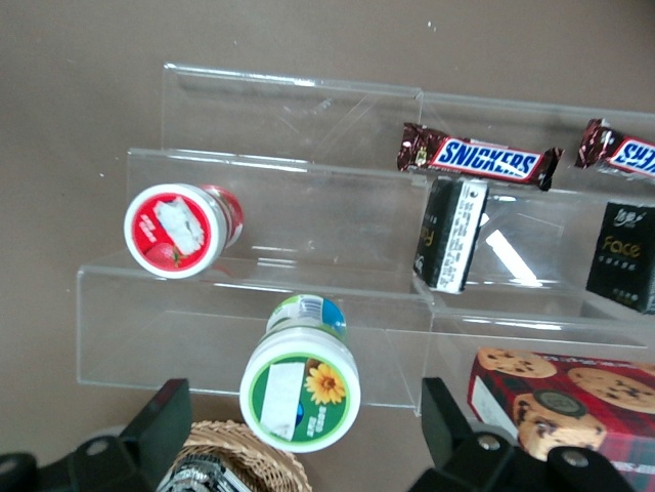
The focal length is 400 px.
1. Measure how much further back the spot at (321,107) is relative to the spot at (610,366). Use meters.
about 0.129 m
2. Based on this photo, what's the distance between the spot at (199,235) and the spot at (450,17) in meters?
about 0.317 m
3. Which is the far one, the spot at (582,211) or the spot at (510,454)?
the spot at (582,211)
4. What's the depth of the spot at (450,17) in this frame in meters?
about 0.370 m
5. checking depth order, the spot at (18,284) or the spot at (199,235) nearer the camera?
the spot at (199,235)
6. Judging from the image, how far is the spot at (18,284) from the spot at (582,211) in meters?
about 0.576 m
